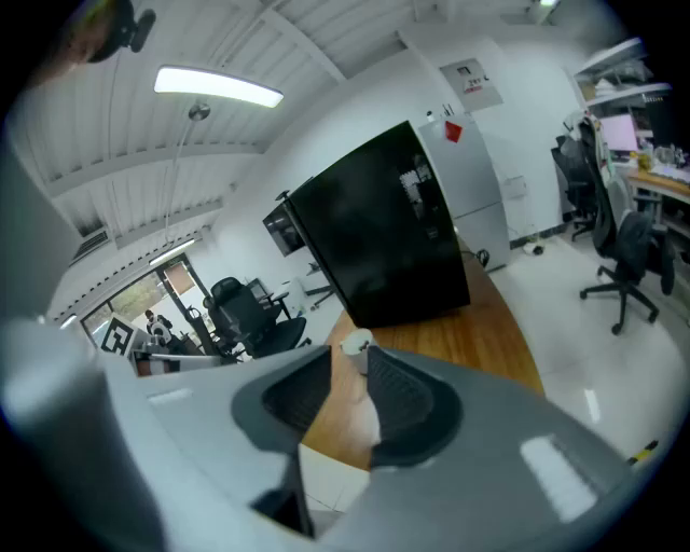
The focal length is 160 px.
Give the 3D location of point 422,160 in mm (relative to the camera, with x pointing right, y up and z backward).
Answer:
(147, 217, -264)

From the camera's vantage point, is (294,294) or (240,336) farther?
(294,294)

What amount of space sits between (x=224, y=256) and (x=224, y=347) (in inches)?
126.04

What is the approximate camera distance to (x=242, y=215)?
9.921 ft

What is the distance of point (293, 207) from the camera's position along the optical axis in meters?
0.414

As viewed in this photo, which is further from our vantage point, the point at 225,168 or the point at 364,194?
the point at 225,168

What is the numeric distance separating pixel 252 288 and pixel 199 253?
2184 mm

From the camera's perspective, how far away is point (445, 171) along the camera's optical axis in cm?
108.6

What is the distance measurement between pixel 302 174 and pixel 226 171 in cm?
164.5

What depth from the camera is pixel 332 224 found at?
0.398 metres

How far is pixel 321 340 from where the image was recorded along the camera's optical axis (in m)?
1.803

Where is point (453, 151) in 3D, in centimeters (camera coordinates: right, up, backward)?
(85.6, 96.6, -98.8)

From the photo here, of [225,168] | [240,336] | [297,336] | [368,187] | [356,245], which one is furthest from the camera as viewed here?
[225,168]

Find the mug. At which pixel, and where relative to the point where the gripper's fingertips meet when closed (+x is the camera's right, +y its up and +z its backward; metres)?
(355, 344), offset (0.028, -0.126, -0.271)

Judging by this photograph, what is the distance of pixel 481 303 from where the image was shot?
14.81 inches

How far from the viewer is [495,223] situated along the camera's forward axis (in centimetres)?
113.6

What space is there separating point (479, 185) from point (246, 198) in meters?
3.646

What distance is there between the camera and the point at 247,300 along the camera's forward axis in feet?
5.034
